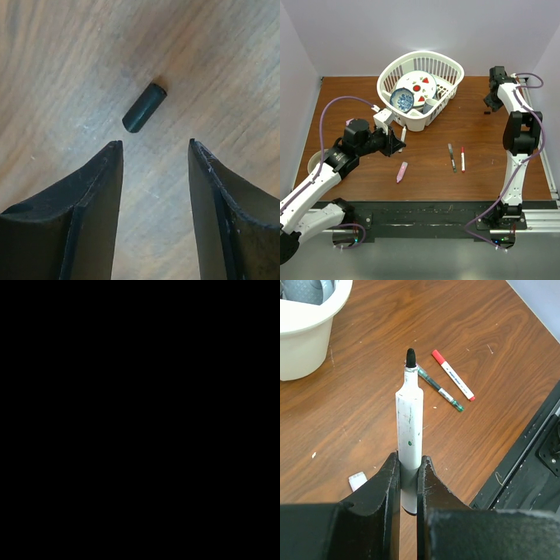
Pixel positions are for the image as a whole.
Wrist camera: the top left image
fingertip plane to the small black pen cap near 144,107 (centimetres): 4
